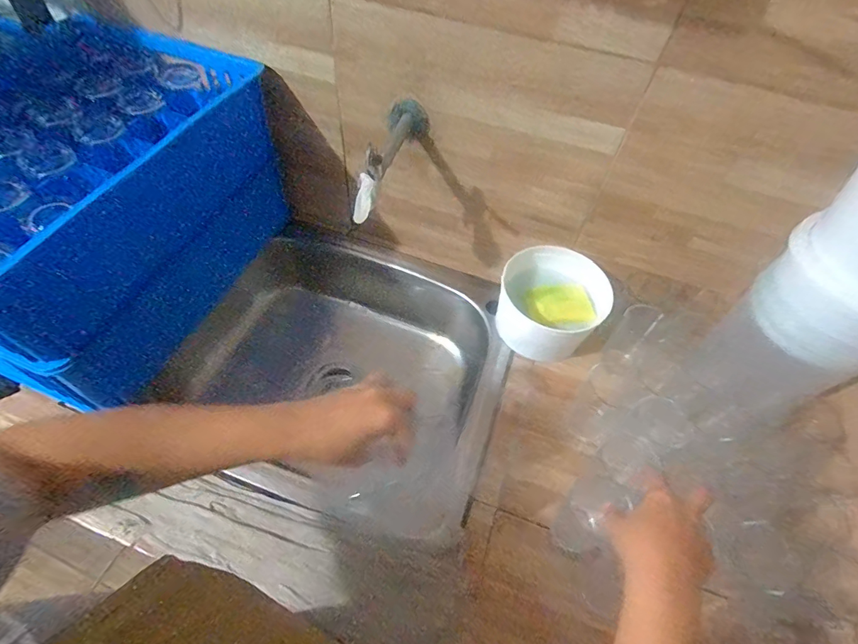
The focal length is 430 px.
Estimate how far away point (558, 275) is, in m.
0.656
